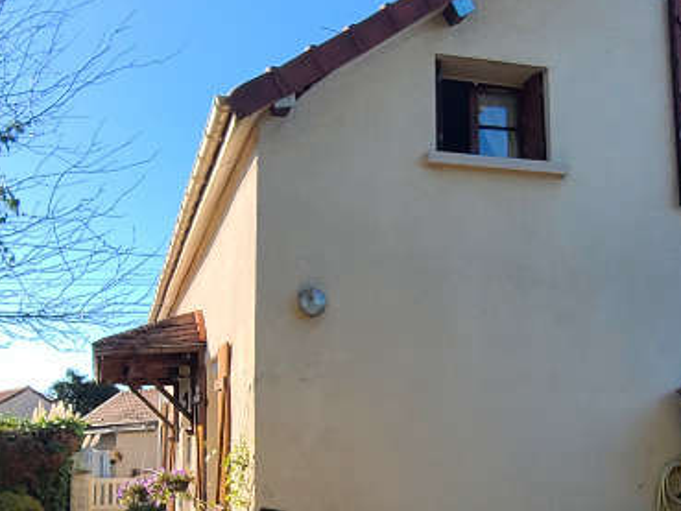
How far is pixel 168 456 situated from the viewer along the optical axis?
15.3 m

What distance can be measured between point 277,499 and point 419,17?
4.05 metres

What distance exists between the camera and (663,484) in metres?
7.81

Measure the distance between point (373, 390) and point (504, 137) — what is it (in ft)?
9.23

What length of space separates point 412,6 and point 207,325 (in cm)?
448

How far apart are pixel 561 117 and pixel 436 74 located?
1.18 meters

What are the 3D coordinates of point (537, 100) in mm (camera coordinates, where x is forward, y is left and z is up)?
(8606, -1802, 1397)

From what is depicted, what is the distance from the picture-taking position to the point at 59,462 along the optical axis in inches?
694

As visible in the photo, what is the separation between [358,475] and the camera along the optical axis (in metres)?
7.36

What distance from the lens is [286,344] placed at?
744 centimetres

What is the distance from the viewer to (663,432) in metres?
7.98

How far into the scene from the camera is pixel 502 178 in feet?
26.7

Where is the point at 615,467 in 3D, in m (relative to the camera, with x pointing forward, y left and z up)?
(7.81, -2.35, -1.81)

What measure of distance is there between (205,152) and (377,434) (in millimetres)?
3200

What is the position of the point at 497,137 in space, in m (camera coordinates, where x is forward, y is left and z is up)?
(8.81, -1.47, 1.09)

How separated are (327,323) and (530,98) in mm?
2943

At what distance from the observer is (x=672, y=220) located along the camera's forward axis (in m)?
8.44

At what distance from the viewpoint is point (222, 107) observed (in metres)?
7.60
